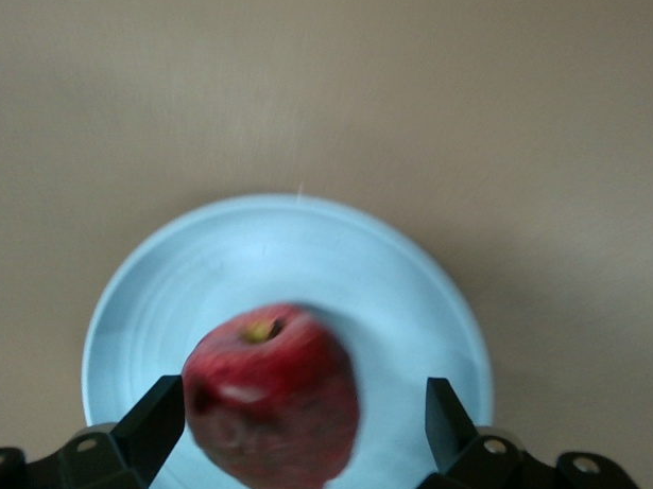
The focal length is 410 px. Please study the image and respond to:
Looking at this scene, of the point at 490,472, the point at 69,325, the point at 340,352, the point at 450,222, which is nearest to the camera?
the point at 490,472

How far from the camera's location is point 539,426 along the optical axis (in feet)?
0.692

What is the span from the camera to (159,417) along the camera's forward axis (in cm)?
13.0

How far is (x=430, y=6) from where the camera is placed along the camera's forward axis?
188mm

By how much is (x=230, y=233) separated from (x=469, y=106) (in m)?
0.127

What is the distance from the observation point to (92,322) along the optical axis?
0.189 m

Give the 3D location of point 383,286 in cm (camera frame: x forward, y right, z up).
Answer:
(19.8, 2.8, -2.0)

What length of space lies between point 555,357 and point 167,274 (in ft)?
0.647

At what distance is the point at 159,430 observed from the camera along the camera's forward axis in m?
0.131

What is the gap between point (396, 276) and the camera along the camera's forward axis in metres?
0.195

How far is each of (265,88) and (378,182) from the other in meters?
0.071

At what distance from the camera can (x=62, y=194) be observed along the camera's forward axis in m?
0.213

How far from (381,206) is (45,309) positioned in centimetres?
18.9

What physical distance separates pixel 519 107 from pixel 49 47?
0.231 metres

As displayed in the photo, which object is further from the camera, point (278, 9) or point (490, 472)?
point (278, 9)

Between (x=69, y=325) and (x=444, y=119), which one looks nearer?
(x=444, y=119)

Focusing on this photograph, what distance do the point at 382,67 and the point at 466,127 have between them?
0.161 ft

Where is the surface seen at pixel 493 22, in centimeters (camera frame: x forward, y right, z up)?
(18.7, 7.7, 10.2)

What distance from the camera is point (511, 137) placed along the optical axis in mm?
193

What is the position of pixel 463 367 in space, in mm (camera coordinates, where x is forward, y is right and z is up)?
(196, 66, -59)

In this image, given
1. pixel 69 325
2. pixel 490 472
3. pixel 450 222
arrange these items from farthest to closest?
pixel 69 325
pixel 450 222
pixel 490 472

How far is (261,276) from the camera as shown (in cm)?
20.2
